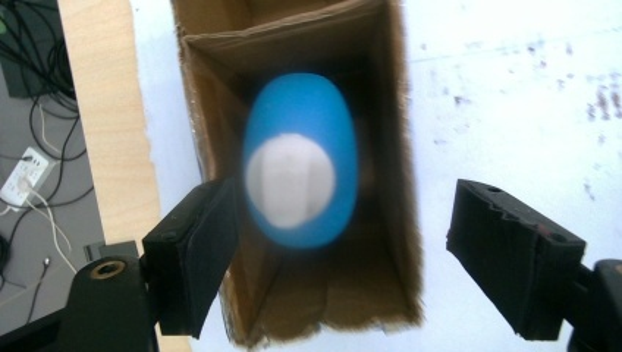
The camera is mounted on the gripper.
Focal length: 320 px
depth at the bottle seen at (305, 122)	13.1cm
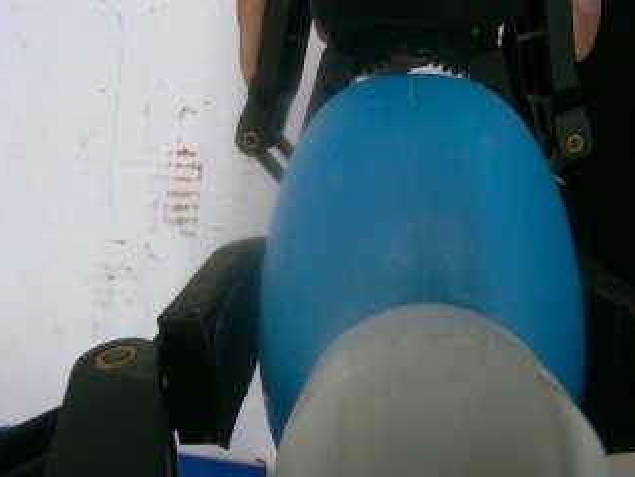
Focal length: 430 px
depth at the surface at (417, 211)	7.3cm
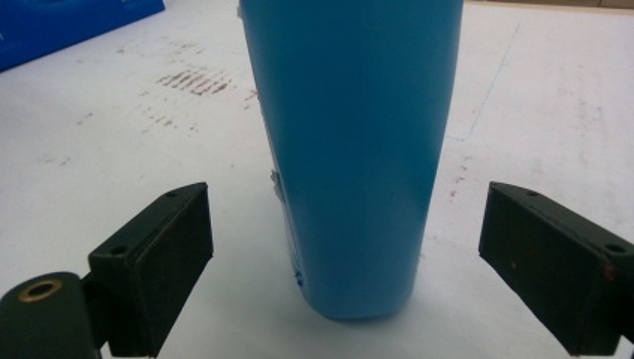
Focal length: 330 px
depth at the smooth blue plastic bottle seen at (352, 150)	6.6cm
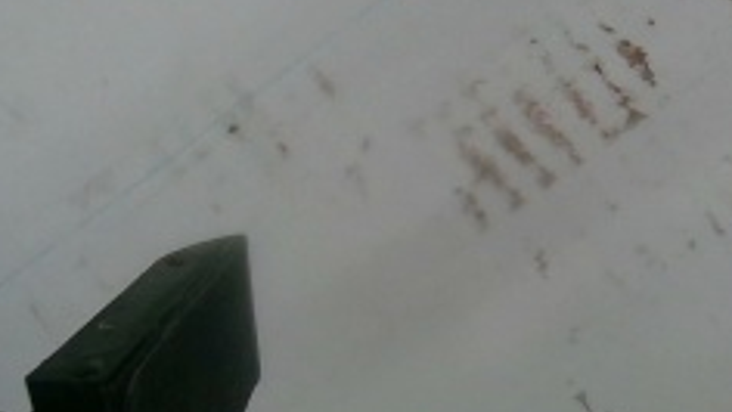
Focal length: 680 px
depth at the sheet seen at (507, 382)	20.3cm
